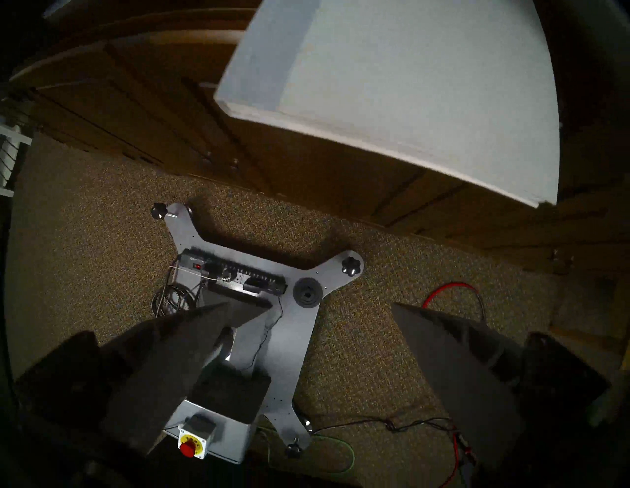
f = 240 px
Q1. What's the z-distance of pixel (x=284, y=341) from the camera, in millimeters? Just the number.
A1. 797

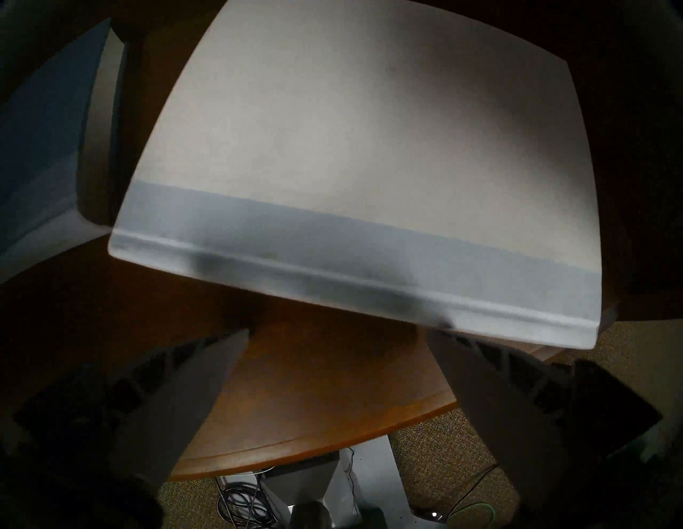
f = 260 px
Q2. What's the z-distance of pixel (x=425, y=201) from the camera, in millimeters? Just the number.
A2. 106

